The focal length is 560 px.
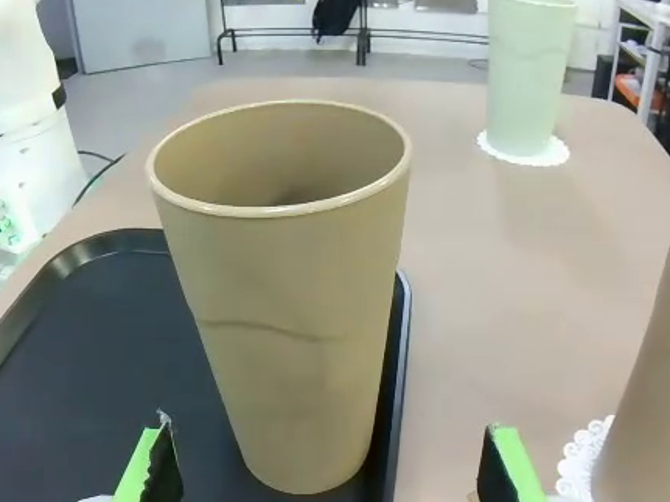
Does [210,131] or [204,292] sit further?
[210,131]

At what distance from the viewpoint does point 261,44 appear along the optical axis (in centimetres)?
397.8

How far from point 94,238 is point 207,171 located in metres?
0.245

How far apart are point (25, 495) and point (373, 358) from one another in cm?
19.3

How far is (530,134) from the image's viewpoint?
52.9 cm

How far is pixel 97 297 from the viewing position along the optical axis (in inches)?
14.33

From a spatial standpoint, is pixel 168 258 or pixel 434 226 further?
pixel 434 226

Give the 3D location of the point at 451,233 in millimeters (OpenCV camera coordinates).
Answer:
(88, -13, 421)

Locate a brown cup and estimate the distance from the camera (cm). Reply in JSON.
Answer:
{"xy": [283, 316], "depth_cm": 16.5}

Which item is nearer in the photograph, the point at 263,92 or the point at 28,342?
the point at 28,342

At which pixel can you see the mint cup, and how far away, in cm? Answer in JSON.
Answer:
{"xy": [529, 67], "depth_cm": 48.6}

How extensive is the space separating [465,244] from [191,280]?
0.911 feet

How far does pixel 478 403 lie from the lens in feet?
0.944

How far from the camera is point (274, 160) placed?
0.708ft

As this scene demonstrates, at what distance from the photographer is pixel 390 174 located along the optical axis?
0.160 meters

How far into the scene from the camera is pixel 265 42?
3.969 metres

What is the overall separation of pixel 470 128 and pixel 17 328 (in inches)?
18.91

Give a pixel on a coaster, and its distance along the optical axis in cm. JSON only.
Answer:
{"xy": [585, 467], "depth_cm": 24.9}

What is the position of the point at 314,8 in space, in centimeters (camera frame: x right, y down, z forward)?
(-13.5, -173.3, 377.1)

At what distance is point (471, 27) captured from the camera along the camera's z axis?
3.663 m
